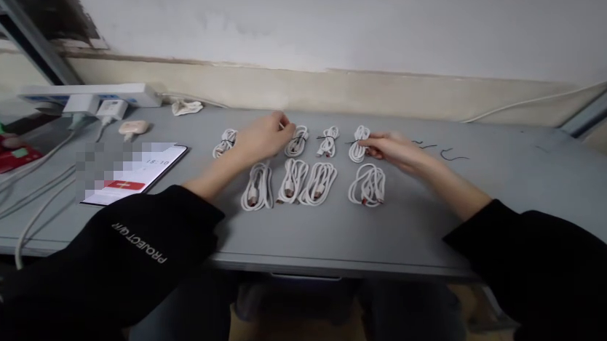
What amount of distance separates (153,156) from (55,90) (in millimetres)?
336

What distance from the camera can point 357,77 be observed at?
1.458 feet

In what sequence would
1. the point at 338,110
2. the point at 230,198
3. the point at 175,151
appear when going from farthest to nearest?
the point at 338,110, the point at 175,151, the point at 230,198

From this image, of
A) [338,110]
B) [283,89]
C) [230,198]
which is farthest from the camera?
[338,110]

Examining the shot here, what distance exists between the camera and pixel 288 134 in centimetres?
32.2

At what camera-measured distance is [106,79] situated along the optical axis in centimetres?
46.0

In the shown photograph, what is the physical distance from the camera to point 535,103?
48.9cm

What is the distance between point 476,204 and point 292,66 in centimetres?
42.2

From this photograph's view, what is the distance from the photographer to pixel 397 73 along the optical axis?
1.428 feet

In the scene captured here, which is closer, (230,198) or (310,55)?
(230,198)

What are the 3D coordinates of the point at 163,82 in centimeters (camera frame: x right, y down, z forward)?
(-31.0, -25.5, 46.3)

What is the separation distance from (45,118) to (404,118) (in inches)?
32.04

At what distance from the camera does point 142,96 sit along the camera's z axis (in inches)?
17.44

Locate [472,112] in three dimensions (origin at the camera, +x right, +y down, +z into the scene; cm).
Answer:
(39.7, -17.9, 52.1)

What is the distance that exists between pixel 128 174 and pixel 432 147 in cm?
50.5

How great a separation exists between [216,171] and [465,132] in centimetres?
54.1

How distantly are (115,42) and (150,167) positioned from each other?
0.355 m

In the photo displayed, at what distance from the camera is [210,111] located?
49.3cm

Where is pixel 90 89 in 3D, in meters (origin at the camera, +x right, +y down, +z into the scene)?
(-0.433, -0.214, 0.426)

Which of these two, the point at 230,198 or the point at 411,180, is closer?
the point at 230,198

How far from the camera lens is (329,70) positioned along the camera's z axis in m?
0.434

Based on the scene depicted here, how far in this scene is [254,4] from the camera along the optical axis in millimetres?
337
